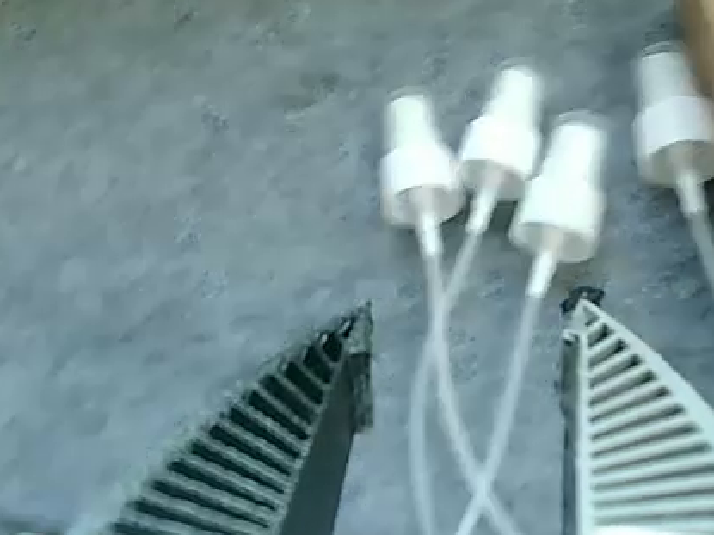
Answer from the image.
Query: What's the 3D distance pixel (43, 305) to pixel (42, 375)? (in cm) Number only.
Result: 2.6
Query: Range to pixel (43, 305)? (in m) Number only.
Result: 0.270
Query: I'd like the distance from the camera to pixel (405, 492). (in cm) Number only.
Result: 20.9
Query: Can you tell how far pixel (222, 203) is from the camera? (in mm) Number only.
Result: 267
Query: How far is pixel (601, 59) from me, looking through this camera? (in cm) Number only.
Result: 25.0
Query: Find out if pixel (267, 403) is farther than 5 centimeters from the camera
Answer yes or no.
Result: Yes
